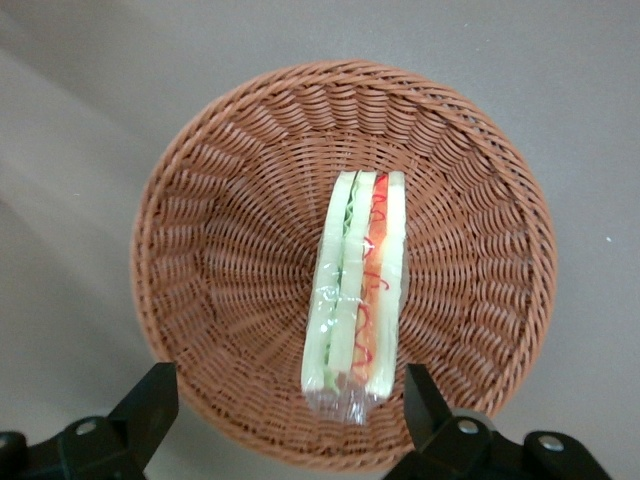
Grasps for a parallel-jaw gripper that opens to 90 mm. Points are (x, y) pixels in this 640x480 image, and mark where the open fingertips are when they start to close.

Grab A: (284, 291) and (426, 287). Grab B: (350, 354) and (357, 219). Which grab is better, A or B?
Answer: A

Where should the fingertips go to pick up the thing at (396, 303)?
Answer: [[289, 313], [419, 313]]

